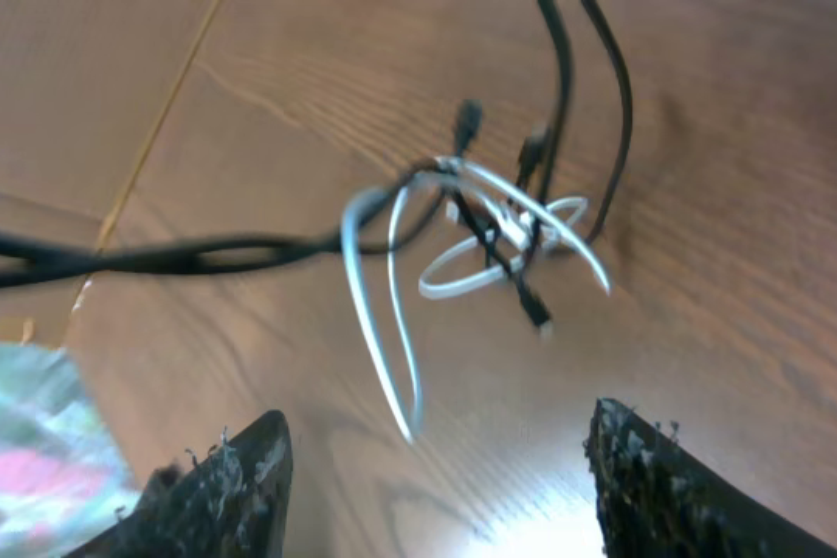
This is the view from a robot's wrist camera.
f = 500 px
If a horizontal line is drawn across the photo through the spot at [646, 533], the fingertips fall above it.
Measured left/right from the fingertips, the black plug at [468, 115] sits 3.1 centimeters to the right.
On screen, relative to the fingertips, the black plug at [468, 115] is higher.
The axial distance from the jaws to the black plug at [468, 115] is 35.8 centimeters.
